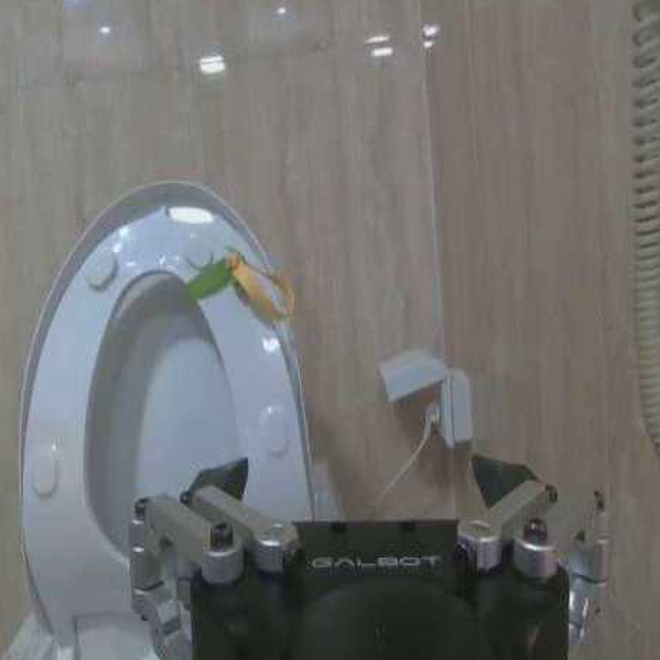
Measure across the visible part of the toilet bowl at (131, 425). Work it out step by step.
Physical size ≈ 36.8 cm
Edge pixels: (20, 433), (302, 414)
Apparent size = √((302 - 20)² + (433 - 414)²) = 283 px
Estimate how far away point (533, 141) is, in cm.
55.7
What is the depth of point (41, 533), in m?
0.599
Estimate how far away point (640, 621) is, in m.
0.427
